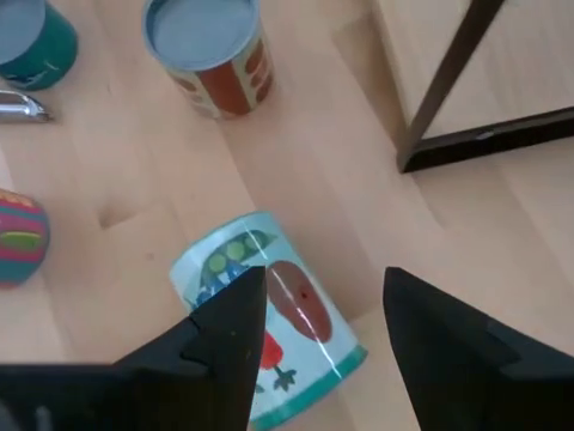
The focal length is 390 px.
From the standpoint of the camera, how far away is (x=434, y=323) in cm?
7.2

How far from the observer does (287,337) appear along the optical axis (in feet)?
0.53

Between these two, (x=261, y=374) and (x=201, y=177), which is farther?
(x=201, y=177)

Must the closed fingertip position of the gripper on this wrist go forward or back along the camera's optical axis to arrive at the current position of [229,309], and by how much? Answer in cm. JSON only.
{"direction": "back", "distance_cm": 3.6}

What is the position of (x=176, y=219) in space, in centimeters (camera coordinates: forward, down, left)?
(24.3, 0.3, 6.9)

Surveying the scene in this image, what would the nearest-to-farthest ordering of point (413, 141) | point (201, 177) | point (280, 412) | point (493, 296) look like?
1. point (280, 412)
2. point (413, 141)
3. point (493, 296)
4. point (201, 177)

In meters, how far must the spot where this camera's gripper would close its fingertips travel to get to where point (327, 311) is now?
0.07

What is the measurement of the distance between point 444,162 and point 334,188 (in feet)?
0.22

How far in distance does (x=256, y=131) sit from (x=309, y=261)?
3.51 inches

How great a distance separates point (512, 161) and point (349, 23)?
136mm

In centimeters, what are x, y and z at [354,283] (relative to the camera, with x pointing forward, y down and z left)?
(22.3, 3.9, -3.9)

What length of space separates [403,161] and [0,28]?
27.0cm

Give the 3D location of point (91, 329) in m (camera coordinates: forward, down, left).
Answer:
(0.235, 0.069, 0.118)

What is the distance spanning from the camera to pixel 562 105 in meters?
0.18

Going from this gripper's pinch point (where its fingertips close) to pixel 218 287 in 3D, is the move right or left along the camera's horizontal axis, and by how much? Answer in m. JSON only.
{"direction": "left", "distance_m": 0.042}

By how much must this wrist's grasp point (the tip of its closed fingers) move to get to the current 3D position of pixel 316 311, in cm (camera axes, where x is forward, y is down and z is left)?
(6.2, 2.4, 0.0)

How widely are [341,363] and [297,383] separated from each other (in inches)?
0.79

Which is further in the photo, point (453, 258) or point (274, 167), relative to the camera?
point (274, 167)

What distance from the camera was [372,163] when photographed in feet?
0.77

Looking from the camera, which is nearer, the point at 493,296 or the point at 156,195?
the point at 493,296

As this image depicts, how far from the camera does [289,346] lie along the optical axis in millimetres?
161

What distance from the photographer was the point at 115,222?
247 millimetres

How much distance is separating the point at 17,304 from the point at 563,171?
0.34m

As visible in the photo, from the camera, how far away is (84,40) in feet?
0.91

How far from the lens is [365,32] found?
9.99 inches

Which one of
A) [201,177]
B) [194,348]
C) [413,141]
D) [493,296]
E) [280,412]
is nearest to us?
[194,348]

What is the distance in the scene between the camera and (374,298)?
0.723ft
